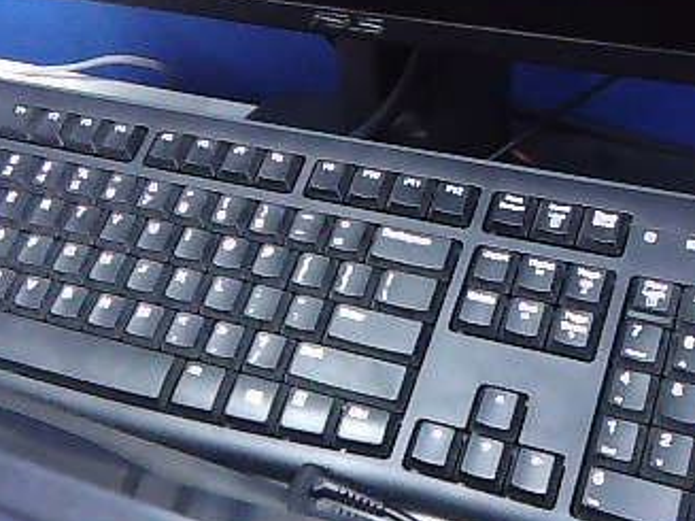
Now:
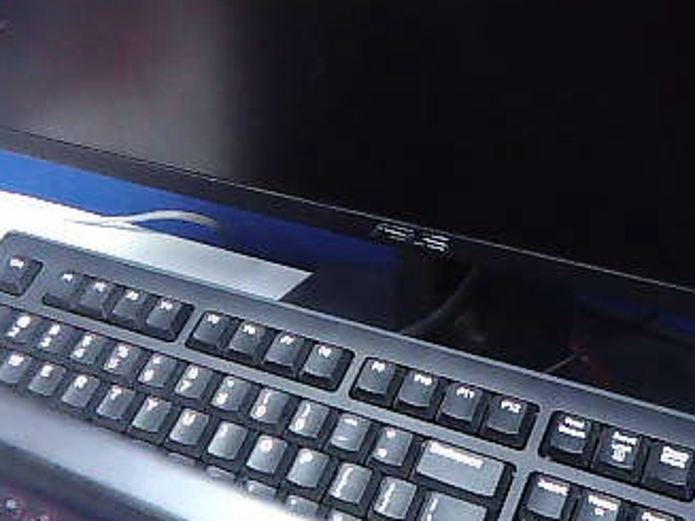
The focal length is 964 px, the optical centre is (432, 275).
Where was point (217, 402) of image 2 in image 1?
[179, 211]
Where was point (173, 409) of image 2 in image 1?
[137, 220]
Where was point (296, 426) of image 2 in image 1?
[256, 226]
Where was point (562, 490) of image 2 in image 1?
[504, 257]
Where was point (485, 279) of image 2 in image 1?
[423, 72]
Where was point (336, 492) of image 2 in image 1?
[299, 279]
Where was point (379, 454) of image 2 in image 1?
[335, 243]
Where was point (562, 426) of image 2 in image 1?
[502, 203]
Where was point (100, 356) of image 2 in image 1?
[62, 179]
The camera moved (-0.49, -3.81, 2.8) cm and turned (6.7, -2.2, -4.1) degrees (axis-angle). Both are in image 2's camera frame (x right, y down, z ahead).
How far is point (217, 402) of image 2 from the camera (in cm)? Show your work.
Match in image 1: (179, 211)
Lens distortion: small
Corrected for the turn = (179, 211) rotated by (-6.7, 2.2, 4.1) degrees = (220, 307)
Parallax in y = 307 - 402 = -95 px
Pixels from centre = 307 - 275 = 32 px
Depth = (focal length * move down - pixels from centre * move ahead) / parallax = (964 * (-3.81) - 32 * 2.8) / (-95) = (-3672.84 - 89.6) / (-95) = -3762.44 / (-95) = 39.6 cm
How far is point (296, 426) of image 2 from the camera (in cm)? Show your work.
Match in image 1: (256, 226)
Lens distortion: small
Corrected for the turn = (256, 226) rotated by (-6.7, 2.2, 4.1) degrees = (294, 328)
Parallax in y = 328 - 426 = -98 px
Pixels from centre = 328 - 275 = 53 px
Depth = (focal length * move down - pixels from centre * move ahead) / parallax = (964 * (-3.81) - 53 * 2.8) / (-98) = (-3672.84 - 148.4) / (-98) = -3821.24 / (-98) = 39.0 cm
